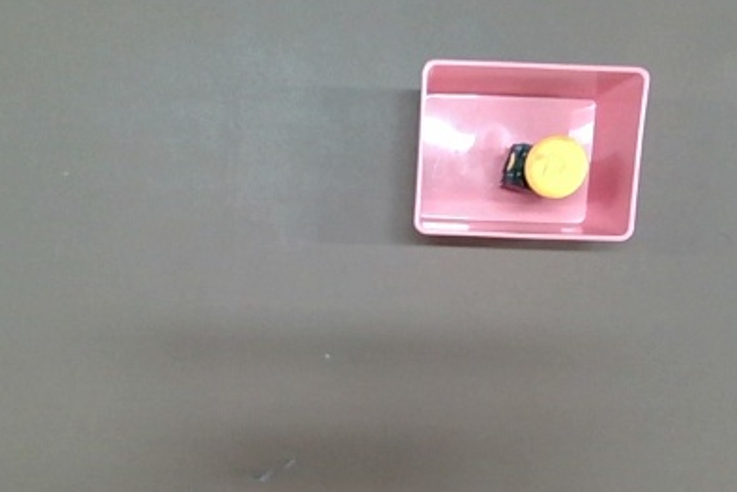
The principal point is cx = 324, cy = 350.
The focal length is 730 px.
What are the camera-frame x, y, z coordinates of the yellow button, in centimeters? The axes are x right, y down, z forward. (14.5, -11.4, 45.5)
